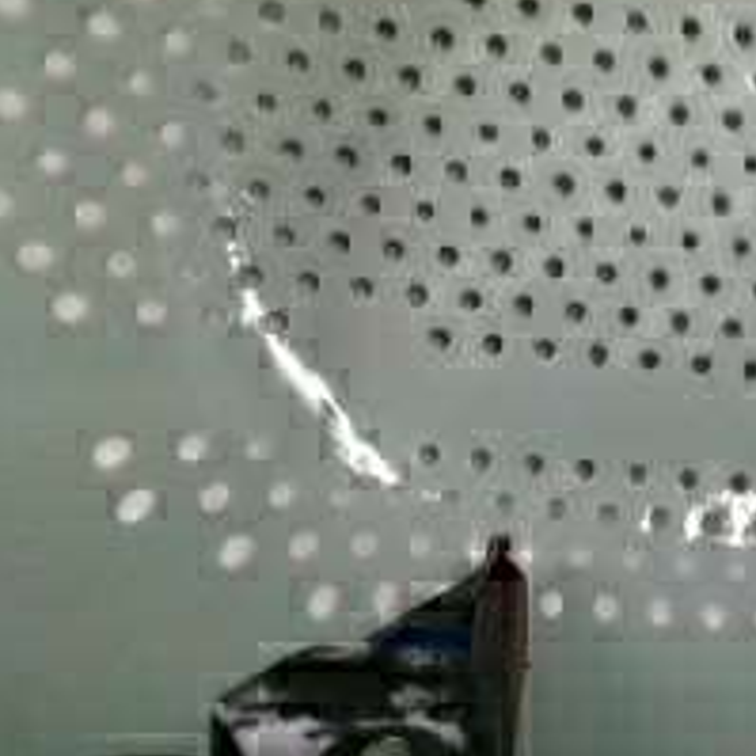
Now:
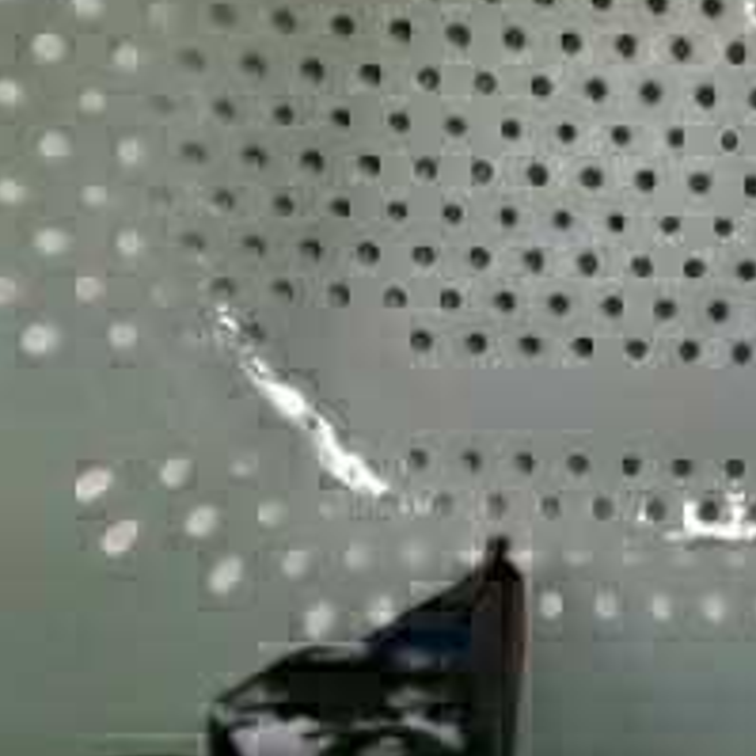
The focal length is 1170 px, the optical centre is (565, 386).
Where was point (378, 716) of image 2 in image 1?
on the gripper
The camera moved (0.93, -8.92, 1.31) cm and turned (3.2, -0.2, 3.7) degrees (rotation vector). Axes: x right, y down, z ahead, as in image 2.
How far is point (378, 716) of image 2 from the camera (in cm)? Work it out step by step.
Same point in image 1: it moves with the camera, so can't triangulate
Depth ≈ 11.0 cm
